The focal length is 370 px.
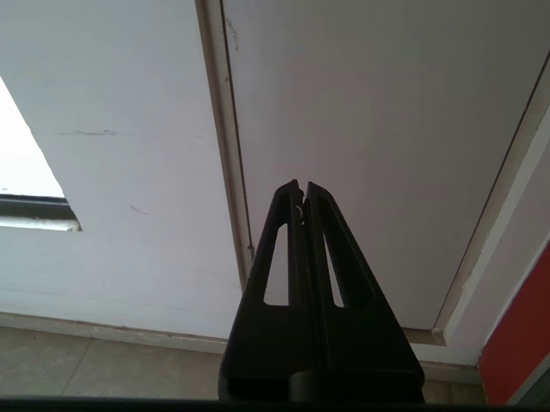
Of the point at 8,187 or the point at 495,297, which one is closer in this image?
the point at 495,297

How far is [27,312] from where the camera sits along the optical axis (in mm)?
1259

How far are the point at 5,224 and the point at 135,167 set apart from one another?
0.48 meters

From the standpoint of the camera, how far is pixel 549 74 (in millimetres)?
589

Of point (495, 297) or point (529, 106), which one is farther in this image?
point (495, 297)

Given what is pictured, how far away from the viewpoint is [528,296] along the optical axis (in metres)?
0.80

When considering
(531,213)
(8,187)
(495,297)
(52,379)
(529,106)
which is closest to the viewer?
(529,106)

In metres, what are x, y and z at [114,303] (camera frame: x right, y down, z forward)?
(-0.493, 0.300, 1.138)

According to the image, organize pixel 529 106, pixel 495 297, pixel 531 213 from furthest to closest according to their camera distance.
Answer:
pixel 495 297
pixel 531 213
pixel 529 106

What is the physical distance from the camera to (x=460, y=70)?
0.60 metres

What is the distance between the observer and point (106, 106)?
697mm

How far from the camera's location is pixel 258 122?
0.71 m

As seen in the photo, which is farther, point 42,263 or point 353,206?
point 42,263

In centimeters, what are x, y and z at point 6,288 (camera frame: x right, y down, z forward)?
(-85.6, 26.2, 117.3)

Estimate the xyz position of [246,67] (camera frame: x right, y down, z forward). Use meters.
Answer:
(-0.049, -0.238, 0.646)

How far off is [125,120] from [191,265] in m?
0.41

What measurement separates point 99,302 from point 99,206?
0.43 meters

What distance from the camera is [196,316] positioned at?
1122 millimetres

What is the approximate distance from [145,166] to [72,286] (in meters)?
0.58

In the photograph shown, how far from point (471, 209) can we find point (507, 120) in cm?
19.7

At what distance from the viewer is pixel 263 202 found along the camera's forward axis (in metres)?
0.82

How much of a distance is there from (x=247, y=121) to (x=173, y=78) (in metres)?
0.15

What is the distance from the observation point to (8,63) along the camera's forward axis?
2.191 feet
